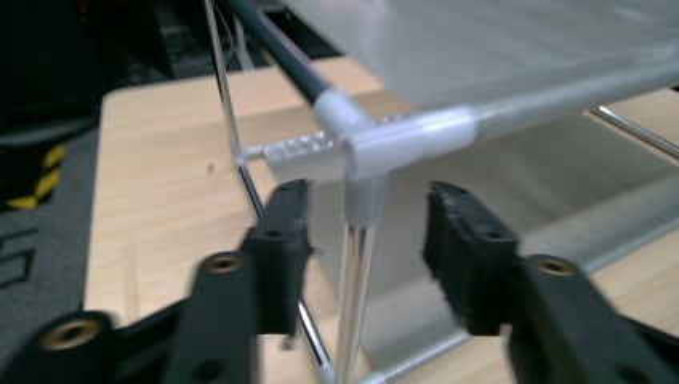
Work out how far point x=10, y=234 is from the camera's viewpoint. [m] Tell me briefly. That's 1.09 m.
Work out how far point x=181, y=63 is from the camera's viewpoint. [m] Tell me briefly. That's 1.94 m.
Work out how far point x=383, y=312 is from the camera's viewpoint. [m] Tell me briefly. That's 0.26 m.
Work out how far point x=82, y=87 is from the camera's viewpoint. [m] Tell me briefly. That's 1.47 m.
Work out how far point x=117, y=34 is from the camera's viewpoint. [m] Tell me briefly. That's 1.78 m.
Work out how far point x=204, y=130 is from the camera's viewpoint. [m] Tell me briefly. That's 0.43 m.
